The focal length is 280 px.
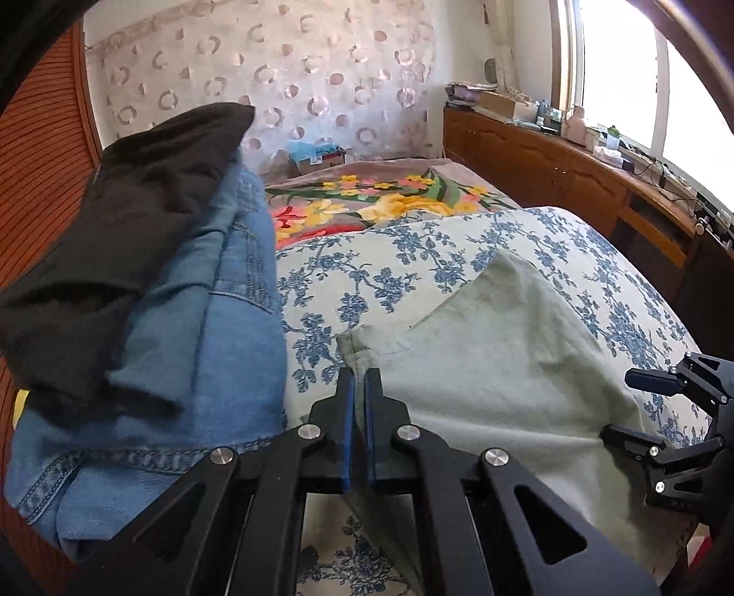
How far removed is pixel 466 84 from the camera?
4.669 feet

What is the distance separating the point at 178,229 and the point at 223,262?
3.5 cm

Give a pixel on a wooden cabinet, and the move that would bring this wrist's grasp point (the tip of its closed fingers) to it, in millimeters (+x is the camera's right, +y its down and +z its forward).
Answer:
(574, 184), offset (1057, -654, 875)

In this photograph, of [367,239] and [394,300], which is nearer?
[394,300]

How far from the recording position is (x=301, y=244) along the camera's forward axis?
31.0 centimetres

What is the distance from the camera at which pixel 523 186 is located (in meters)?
1.342

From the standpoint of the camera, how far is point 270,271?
172 mm

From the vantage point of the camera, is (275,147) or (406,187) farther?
(275,147)

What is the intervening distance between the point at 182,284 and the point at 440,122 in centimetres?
228.2

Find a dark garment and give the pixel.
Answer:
[115, 239]

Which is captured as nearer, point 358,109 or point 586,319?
point 586,319

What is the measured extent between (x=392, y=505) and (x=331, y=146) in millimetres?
1943

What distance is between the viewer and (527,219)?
33.4 centimetres

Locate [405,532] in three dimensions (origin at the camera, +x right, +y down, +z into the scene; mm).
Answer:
(22, 109, 106)

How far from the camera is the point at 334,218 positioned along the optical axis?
2.915ft

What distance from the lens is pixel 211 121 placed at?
14.7cm

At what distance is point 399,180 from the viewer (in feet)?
3.660

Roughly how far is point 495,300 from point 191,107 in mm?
1965

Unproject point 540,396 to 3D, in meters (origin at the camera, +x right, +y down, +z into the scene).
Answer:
(0.116, 0.056, 0.150)
